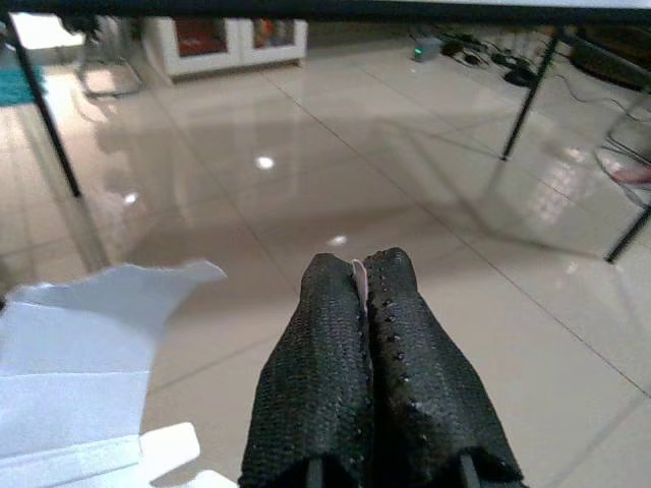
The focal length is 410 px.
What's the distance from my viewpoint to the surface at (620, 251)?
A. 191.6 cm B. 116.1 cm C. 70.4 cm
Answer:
B
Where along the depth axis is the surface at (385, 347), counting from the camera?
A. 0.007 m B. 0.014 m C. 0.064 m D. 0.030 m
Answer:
C
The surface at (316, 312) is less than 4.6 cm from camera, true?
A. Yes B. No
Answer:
B
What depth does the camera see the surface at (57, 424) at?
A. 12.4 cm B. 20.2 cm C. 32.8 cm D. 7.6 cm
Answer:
A
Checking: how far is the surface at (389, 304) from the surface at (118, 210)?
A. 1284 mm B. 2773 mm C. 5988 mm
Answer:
A
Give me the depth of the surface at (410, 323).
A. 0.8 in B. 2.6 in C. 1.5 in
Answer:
B
